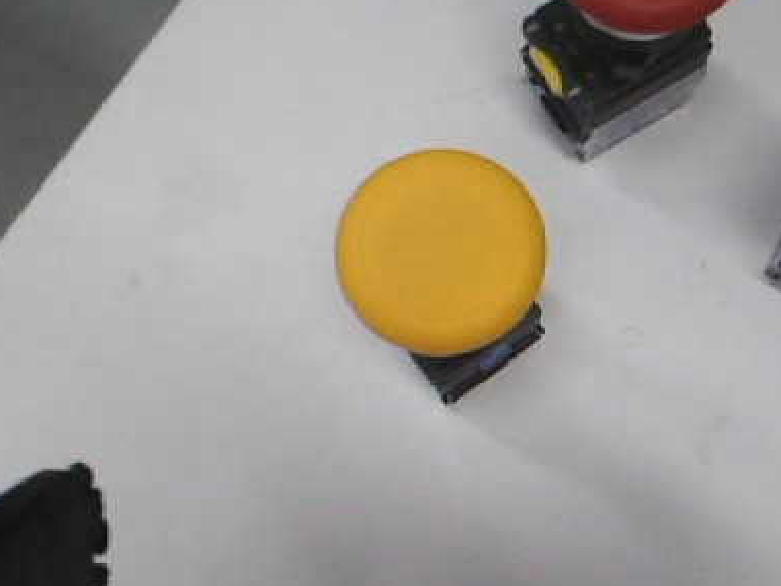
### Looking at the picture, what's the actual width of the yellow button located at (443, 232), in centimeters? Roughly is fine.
Close to 4 centimeters.

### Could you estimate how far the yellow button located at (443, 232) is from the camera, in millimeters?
The yellow button located at (443, 232) sits about 180 millimeters away.

